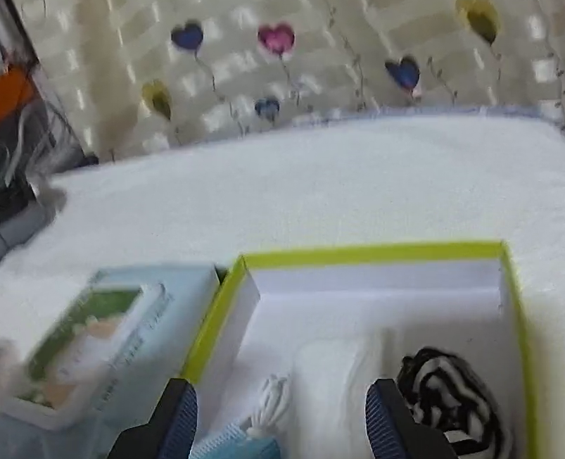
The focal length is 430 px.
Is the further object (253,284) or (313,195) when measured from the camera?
(313,195)

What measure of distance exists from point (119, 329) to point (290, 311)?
10.2 cm

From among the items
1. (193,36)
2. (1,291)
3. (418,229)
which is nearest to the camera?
(418,229)

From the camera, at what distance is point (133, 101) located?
0.629 metres

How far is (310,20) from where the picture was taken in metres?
0.566

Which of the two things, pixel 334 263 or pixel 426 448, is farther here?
pixel 334 263

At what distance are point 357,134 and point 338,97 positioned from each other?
0.815ft

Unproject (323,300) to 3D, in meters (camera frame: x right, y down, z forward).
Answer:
(0.024, 0.041, 0.249)

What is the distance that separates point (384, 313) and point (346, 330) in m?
0.023

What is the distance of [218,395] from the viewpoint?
0.214 metres

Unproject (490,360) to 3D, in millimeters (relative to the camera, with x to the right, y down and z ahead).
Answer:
(102, 61, 187)

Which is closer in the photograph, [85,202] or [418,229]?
[418,229]

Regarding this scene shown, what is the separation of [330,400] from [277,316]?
0.296ft

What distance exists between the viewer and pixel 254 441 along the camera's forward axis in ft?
0.542

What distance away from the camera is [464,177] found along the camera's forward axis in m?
0.310

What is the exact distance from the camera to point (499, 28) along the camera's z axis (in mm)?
485

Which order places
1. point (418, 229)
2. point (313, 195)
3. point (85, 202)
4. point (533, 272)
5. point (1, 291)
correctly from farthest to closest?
point (85, 202) → point (1, 291) → point (313, 195) → point (418, 229) → point (533, 272)

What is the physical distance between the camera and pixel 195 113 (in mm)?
636

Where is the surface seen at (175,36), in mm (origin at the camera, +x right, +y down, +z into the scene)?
(-150, -280, 566)

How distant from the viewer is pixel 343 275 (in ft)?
0.788

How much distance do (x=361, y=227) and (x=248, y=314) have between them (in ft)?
0.334

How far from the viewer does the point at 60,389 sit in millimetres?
161

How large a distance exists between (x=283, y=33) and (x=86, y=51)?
287mm
